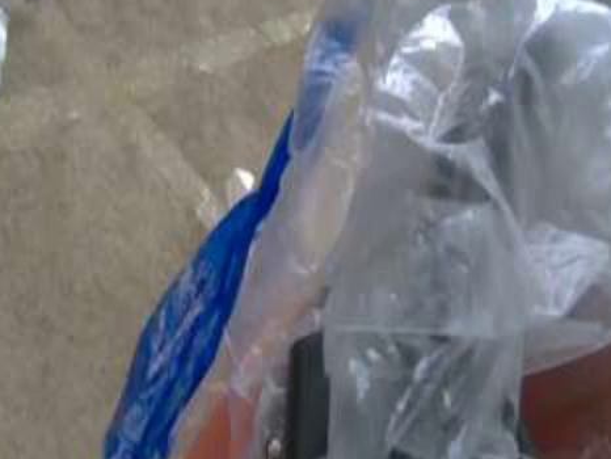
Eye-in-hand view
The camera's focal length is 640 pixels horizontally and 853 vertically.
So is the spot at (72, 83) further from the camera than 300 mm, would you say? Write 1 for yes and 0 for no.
1
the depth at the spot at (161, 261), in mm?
about 607 mm
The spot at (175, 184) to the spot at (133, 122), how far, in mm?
about 73 mm
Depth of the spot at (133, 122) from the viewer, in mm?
about 705 mm
